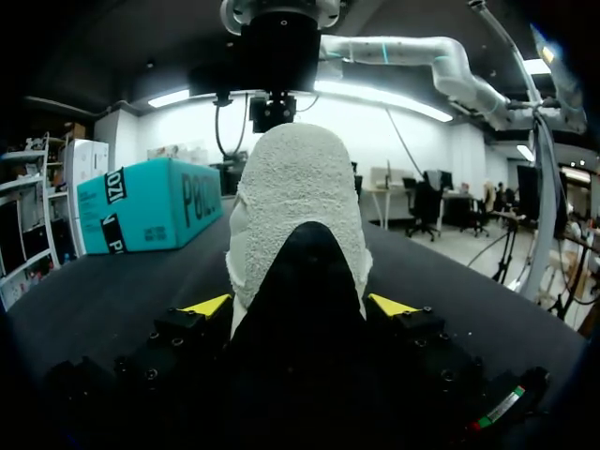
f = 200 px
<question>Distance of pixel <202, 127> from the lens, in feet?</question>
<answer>~8.9 ft</answer>
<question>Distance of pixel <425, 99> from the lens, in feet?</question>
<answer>~8.7 ft</answer>
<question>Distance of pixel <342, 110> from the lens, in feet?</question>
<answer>~9.9 ft</answer>
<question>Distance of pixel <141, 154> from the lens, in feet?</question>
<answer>~8.5 ft</answer>
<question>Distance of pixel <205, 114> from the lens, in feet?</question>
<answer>~8.7 ft</answer>
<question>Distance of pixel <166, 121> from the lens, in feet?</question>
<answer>~8.4 ft</answer>
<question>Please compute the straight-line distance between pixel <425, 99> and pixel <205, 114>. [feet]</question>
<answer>~13.3 ft</answer>
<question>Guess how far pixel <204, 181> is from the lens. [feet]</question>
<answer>~1.5 ft</answer>
